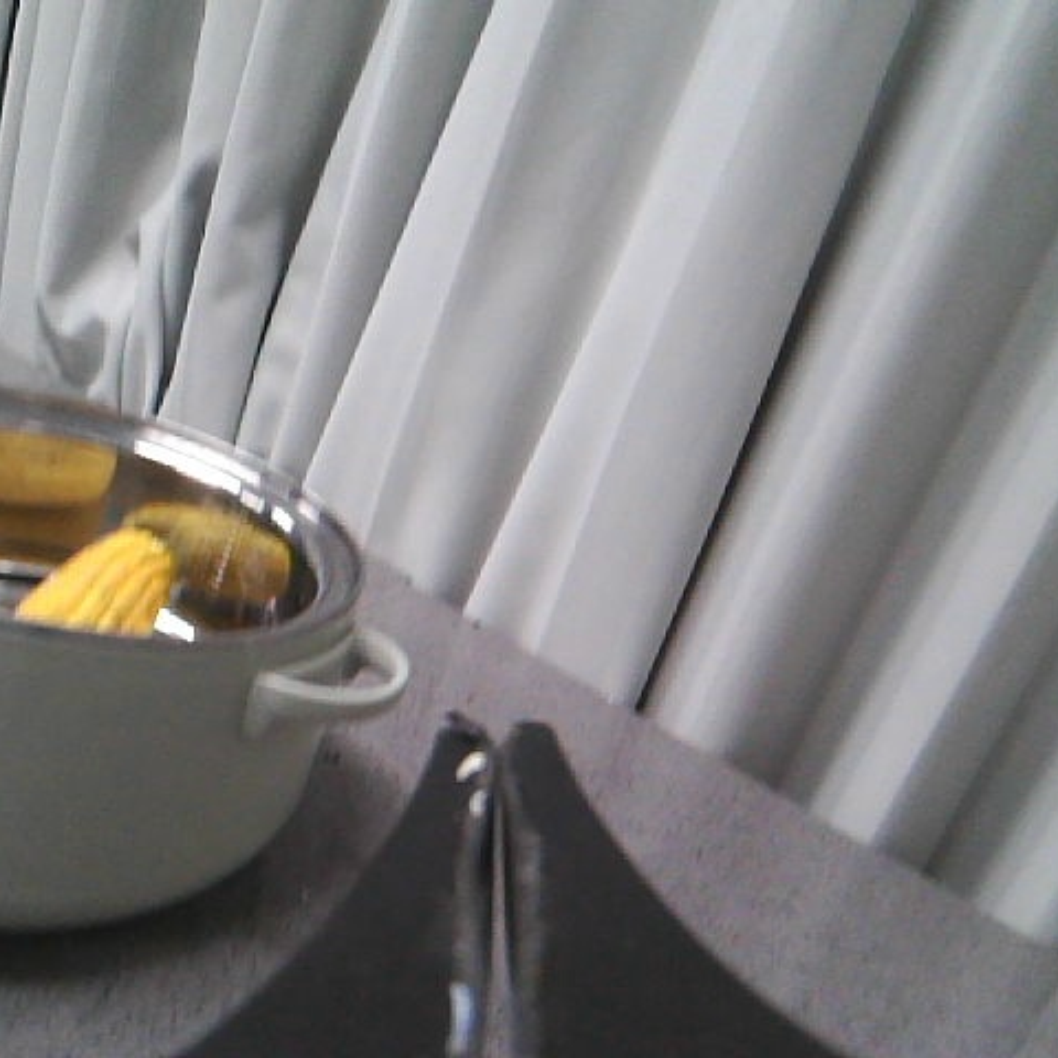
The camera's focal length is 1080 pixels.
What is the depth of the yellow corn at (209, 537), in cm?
52.1
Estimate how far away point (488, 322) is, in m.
0.787
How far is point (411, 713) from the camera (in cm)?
64.9
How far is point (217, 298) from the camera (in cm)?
89.6
